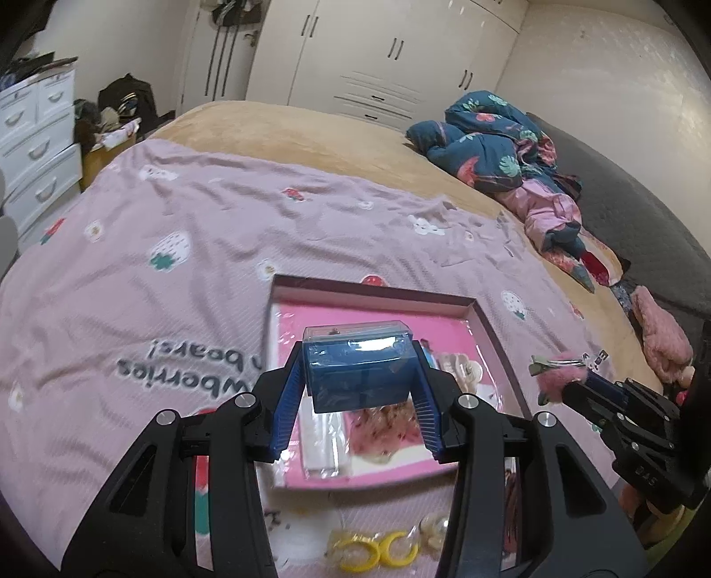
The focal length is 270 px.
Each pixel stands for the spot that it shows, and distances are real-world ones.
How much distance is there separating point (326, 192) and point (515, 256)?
517mm

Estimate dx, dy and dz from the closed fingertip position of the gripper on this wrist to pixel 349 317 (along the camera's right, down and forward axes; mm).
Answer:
(-7, 8, 210)

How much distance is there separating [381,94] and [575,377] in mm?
2704

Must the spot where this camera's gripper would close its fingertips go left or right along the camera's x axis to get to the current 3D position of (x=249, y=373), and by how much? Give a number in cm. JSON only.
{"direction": "left", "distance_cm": 10.2}

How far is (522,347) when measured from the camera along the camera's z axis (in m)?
0.387

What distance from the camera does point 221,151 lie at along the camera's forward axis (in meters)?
0.606

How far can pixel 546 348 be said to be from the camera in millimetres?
407

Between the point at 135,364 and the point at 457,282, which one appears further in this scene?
the point at 457,282

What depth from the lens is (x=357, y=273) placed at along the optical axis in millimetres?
398

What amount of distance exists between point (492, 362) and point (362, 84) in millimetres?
2557

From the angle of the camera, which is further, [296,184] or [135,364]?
[296,184]

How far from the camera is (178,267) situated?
290mm

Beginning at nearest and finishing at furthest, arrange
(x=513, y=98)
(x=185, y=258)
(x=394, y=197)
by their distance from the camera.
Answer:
1. (x=185, y=258)
2. (x=394, y=197)
3. (x=513, y=98)

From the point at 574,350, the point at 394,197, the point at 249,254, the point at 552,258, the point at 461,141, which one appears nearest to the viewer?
the point at 249,254

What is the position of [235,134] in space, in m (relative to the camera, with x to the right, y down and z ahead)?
(-0.389, -0.487, 0.739)

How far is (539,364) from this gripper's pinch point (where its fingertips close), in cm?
12.9

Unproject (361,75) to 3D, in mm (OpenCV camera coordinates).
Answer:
(64, -1879, 1950)

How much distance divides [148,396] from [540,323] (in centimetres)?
61.9

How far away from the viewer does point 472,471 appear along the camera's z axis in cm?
4.8

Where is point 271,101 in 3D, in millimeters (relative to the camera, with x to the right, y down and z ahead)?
(-752, -1639, 1988)

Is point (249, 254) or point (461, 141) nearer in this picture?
point (249, 254)

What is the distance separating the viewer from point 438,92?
213.5cm

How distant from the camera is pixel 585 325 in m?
0.493

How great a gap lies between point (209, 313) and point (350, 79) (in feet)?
8.306

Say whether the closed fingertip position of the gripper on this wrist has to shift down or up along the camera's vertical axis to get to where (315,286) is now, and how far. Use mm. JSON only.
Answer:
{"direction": "up", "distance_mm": 32}

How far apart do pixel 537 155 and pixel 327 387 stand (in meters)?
1.522

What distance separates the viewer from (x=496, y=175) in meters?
1.002
